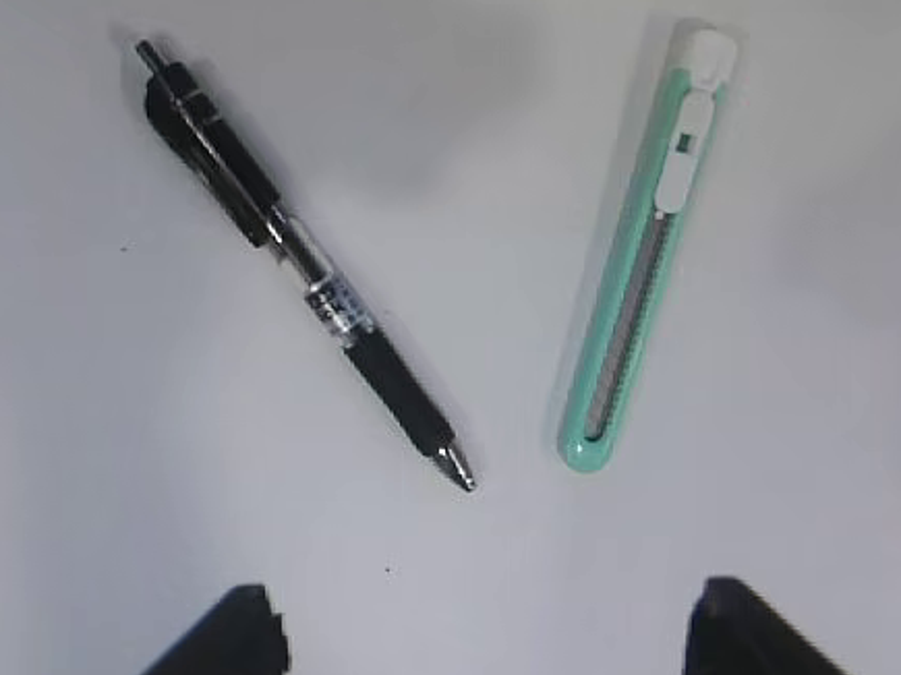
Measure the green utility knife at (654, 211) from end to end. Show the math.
Actual size: about 12.7 cm
Opposite edges: (576, 468), (711, 30)
Size in the image = sqrt((711 - 576)^2 + (468 - 30)^2) = 458 px
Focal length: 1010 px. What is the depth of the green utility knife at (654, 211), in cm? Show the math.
Distance = focal length * actual size / size in the image = 1010 * 12.7 / 458 = 28.0 cm
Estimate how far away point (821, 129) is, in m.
0.298
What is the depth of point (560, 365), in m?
0.296
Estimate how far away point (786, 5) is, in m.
0.291
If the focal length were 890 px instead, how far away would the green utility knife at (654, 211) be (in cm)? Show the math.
Distance = focal length * actual size / size in the image = 890 * 12.7 / 458 = 24.7 cm
